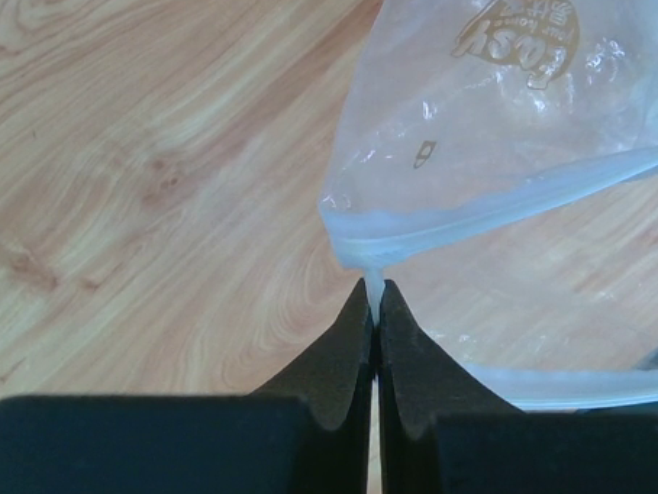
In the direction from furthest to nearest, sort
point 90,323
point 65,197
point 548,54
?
point 90,323, point 65,197, point 548,54

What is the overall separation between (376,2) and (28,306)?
0.248m

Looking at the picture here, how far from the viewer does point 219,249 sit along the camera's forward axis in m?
0.316

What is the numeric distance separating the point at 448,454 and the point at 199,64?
11.25 inches

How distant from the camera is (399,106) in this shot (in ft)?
0.934

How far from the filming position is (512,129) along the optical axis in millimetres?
282

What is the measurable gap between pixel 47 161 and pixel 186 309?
10.6 cm

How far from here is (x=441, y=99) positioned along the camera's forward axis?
28.1cm

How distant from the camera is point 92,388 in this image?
0.340 meters

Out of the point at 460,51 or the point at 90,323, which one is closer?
the point at 460,51

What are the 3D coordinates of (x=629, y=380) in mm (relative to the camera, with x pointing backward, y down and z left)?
(-337, 82, -185)

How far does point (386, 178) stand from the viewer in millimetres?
292

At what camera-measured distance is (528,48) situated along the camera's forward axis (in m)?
0.272

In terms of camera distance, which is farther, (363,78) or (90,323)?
(90,323)

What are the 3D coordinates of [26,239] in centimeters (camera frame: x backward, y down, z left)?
(-31.4, -0.4, 16.0)

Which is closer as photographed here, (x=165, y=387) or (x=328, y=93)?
(x=328, y=93)

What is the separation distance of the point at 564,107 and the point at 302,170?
0.142 metres

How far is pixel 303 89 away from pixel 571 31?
0.460 ft

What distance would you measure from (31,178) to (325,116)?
0.156 m

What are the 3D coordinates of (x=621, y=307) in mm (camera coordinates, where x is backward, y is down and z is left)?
(-329, 37, -177)

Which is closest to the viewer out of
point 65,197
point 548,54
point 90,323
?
point 548,54

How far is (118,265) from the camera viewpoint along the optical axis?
319 millimetres

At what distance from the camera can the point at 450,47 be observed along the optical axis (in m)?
0.277
